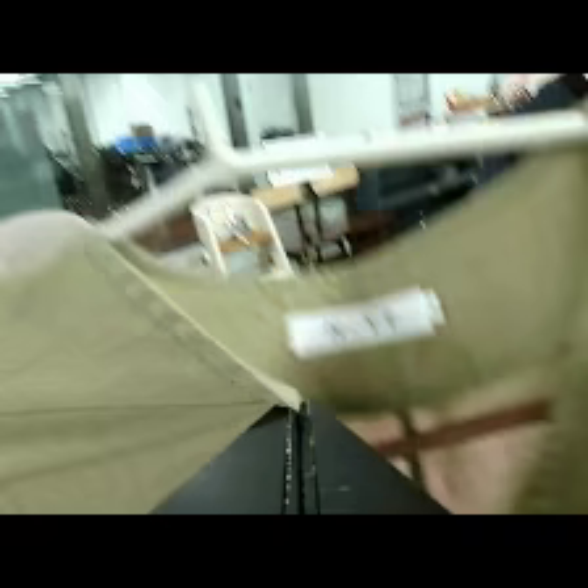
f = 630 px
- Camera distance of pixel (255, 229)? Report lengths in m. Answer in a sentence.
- Pixel (255, 229) sits 3.90 m from the camera.
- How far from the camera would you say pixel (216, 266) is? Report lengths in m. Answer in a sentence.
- In camera coordinates, pixel (216, 266) has a depth of 3.74 m.
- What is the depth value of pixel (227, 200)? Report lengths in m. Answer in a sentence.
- Pixel (227, 200) lies at roughly 3.78 m from the camera.
